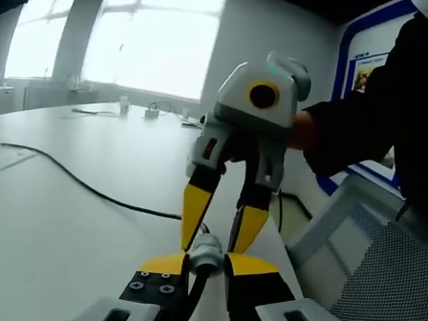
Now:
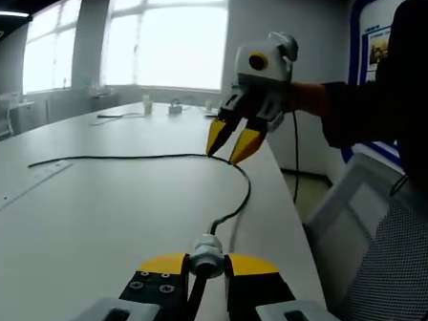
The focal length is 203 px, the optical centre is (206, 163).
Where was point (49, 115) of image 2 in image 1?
[26, 102]
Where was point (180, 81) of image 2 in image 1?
[160, 86]
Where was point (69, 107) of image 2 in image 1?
[46, 97]
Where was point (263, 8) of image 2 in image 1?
[255, 23]
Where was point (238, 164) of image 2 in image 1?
hidden
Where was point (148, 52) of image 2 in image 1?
[133, 52]
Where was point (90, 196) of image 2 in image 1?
[49, 194]
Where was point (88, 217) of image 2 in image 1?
[43, 218]
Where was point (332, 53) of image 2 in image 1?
[317, 75]
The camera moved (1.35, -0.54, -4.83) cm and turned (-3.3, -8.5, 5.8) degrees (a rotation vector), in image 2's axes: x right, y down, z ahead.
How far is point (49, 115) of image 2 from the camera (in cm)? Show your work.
In image 1: (26, 102)
Lens distortion: too large to triangulate
Depth ≈ 223.4 cm
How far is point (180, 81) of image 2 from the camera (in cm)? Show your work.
In image 1: (160, 86)
Lens distortion: too large to triangulate
Depth ≈ 234.9 cm
